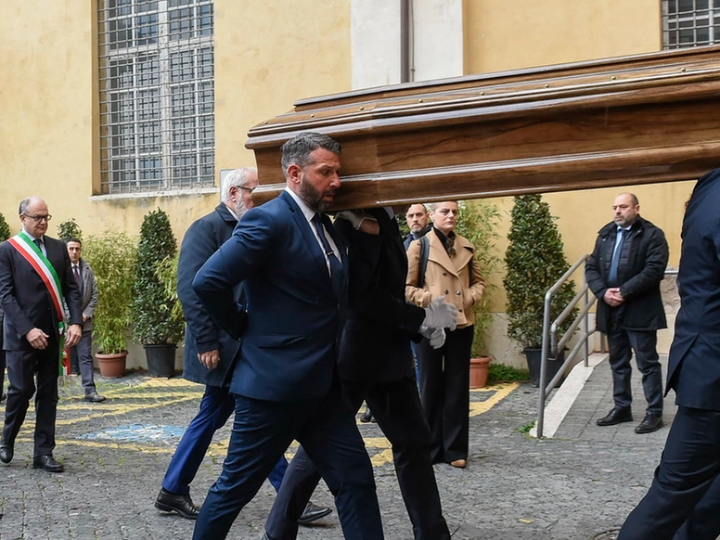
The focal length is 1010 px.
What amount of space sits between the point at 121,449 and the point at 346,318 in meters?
3.95

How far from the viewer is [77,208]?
48.1 ft

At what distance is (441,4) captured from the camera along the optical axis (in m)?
12.1

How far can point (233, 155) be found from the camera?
13686mm

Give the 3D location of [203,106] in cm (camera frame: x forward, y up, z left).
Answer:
(1430, 232, 222)

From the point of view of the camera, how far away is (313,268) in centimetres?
385

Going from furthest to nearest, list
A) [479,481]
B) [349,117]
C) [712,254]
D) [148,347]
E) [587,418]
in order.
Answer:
[148,347]
[587,418]
[479,481]
[349,117]
[712,254]

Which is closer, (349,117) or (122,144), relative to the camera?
(349,117)

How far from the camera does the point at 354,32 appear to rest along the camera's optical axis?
1262 cm

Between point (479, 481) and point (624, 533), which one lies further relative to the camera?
point (479, 481)

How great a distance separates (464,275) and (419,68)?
5631mm

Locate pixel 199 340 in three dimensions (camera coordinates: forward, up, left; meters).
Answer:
(5.00, -0.35, 0.81)

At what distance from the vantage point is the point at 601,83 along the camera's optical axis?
11.8 ft

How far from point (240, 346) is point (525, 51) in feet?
28.3

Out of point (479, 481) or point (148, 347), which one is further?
point (148, 347)

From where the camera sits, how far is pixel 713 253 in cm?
340

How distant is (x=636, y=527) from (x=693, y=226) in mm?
1043

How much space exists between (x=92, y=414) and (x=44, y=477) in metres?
3.20

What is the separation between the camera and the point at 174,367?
42.8ft

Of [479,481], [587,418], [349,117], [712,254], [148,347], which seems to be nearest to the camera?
[712,254]

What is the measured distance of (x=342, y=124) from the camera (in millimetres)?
4025

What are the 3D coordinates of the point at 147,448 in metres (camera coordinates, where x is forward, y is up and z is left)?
(7.76, -1.39, 1.66)

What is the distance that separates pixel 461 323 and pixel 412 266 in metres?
0.53
